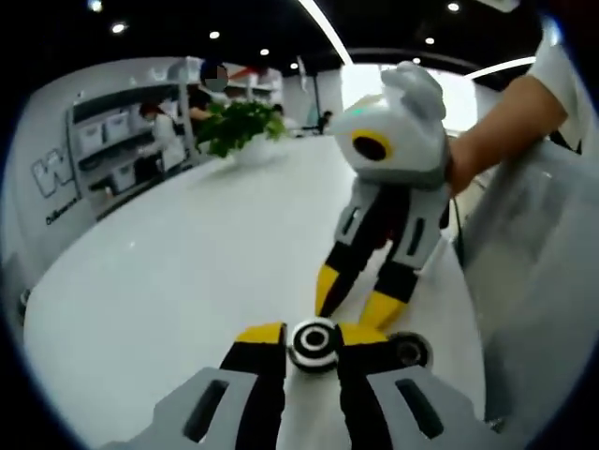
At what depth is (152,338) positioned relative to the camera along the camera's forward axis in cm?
13.9

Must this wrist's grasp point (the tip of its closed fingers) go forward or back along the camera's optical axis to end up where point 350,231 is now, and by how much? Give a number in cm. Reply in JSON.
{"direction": "forward", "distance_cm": 4.5}

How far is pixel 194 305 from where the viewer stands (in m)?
0.183

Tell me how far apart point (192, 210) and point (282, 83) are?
5.317m

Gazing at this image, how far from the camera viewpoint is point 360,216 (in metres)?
0.158

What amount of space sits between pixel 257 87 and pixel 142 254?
3.814m

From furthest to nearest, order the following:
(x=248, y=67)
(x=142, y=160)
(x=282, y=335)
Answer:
(x=248, y=67) → (x=142, y=160) → (x=282, y=335)

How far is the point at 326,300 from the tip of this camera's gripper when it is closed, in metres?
0.042

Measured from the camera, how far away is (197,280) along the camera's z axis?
0.217 metres

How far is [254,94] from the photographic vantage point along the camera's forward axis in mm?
3097

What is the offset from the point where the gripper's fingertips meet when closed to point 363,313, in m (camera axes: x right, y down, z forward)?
(0.036, -0.001, 0.011)

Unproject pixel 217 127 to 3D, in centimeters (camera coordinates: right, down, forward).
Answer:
(-32.4, -37.9, 60.7)

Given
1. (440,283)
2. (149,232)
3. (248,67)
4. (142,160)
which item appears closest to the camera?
(440,283)

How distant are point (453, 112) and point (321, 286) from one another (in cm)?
554.4

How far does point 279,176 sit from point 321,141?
0.825m

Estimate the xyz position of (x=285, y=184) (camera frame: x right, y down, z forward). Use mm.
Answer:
(-51, -117, 490)

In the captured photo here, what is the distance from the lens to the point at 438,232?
0.109m

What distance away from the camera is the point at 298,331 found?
0.135 meters

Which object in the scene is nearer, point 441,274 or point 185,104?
point 441,274

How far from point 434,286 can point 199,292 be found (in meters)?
0.259

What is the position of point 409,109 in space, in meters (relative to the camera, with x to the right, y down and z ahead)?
(0.061, -0.071, 0.090)

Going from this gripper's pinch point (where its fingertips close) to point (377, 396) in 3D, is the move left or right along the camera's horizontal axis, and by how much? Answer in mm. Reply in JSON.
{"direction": "right", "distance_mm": 20}

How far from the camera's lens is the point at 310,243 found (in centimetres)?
26.4

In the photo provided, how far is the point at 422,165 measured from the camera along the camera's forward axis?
0.104m

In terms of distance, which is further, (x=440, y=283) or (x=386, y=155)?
(x=440, y=283)

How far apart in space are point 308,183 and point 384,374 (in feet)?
1.492
